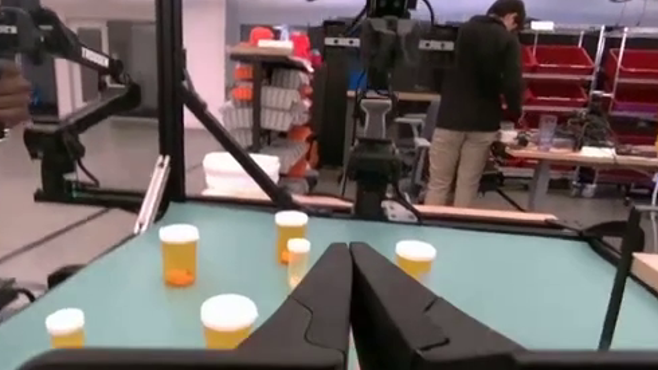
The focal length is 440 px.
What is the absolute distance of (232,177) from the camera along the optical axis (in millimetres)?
2437

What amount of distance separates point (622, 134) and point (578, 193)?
80.1 centimetres

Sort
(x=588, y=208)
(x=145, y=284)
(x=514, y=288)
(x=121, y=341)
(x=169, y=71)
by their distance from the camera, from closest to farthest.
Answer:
(x=121, y=341) < (x=145, y=284) < (x=514, y=288) < (x=169, y=71) < (x=588, y=208)

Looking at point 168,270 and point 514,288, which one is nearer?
point 168,270

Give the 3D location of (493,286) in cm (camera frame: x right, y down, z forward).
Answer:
(21.0, 13.0, 56.8)

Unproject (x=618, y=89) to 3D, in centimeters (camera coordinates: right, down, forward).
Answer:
(257.9, -86.0, 400.1)

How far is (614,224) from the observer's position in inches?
29.03

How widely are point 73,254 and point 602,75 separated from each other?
15.250 feet

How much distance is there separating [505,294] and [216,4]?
191.36 inches

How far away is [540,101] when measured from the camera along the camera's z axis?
4.178 m

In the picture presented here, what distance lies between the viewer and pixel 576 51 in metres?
4.183

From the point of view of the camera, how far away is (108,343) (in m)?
0.396

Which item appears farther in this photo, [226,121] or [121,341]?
[226,121]

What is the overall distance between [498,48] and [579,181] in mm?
2751

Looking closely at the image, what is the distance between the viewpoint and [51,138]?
29.95 inches

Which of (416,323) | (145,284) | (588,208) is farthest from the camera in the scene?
(588,208)

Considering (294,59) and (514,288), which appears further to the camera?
(294,59)

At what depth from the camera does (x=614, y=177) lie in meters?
4.131

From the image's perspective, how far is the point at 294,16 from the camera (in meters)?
4.811

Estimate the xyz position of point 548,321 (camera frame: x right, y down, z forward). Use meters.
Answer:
(0.244, 0.152, 0.496)

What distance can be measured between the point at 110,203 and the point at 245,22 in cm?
446.7

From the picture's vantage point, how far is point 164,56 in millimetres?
719

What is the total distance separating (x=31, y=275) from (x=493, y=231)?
242.6 centimetres
